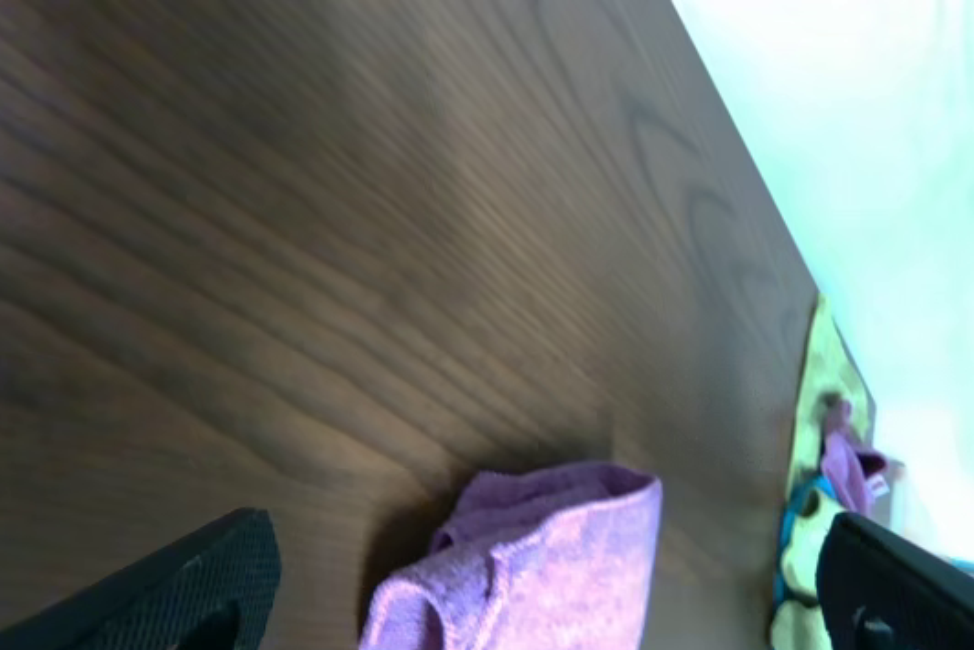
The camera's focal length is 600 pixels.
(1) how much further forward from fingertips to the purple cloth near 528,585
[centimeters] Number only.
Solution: 8.7
